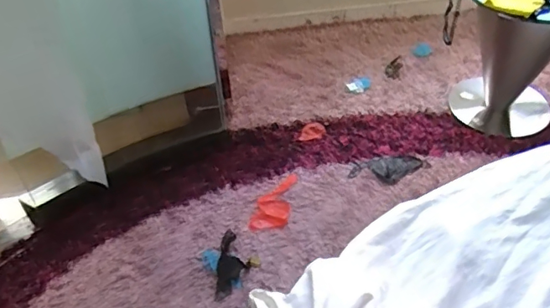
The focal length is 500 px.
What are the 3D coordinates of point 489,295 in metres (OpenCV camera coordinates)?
(0.353, 0.234, 0.823)

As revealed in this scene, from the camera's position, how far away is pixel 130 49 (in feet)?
5.470

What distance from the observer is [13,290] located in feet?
4.975

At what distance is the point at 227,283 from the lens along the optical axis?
1487mm

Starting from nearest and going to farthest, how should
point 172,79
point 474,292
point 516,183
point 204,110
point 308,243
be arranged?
1. point 474,292
2. point 516,183
3. point 308,243
4. point 172,79
5. point 204,110

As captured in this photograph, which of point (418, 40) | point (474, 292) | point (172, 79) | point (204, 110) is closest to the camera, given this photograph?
point (474, 292)

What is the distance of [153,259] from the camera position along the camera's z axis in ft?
5.128

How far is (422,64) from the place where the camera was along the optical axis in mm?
2327

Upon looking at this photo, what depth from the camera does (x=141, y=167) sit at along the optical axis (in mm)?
1803

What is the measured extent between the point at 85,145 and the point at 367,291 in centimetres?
107.1

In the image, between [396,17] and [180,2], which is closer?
[180,2]

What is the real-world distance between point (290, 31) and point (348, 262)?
186.9 cm

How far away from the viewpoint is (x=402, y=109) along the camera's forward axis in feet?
6.798

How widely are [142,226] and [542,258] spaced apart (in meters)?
1.203

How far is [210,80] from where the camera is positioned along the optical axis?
180.8 centimetres

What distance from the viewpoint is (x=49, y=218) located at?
5.435 feet

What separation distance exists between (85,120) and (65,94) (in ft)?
0.301

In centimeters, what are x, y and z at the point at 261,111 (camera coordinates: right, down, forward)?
(-5.8, -17.6, 208.1)

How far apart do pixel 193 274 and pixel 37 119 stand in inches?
25.37

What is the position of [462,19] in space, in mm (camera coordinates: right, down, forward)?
(946, -679, 2520)

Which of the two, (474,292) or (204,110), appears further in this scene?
(204,110)

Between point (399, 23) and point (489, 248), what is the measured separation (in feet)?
6.233

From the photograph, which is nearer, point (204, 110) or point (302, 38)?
point (204, 110)
